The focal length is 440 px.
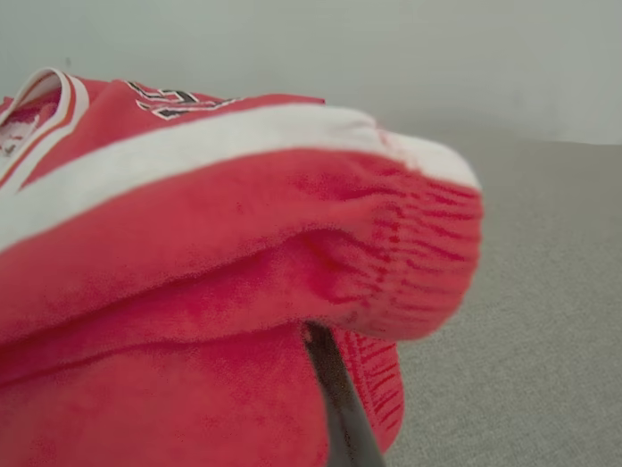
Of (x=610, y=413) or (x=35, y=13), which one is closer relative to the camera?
(x=610, y=413)

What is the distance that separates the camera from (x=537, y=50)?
644mm

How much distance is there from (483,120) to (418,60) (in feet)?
0.630

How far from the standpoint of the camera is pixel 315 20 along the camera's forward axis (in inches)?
20.08

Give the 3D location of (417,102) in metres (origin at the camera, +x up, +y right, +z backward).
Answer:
(0.190, 0.151, -0.653)

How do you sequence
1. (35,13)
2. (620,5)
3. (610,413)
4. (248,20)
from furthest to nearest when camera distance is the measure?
(620,5), (248,20), (35,13), (610,413)

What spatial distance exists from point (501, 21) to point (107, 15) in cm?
48.0

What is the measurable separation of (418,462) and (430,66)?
546 millimetres

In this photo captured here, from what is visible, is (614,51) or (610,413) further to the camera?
(614,51)

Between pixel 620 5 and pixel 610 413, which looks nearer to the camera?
pixel 610 413

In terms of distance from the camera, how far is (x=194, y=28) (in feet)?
1.554

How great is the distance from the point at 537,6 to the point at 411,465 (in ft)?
2.021

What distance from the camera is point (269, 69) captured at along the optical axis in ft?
1.771

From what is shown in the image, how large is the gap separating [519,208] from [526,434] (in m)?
0.194

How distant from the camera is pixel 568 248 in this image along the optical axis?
1.075 feet

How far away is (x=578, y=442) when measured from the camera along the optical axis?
21.5 cm

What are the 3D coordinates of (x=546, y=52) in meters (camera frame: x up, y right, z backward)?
(0.260, 0.335, -0.652)

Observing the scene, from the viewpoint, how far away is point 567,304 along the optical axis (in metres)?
0.282

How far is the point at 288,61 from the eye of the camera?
54.0cm

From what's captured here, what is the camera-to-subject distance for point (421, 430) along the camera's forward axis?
0.195 meters

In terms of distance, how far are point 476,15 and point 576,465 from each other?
21.12 inches

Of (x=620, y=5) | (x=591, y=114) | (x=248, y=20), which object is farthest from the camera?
(x=591, y=114)

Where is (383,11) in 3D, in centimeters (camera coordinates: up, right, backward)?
(26.0, 8.2, -52.7)
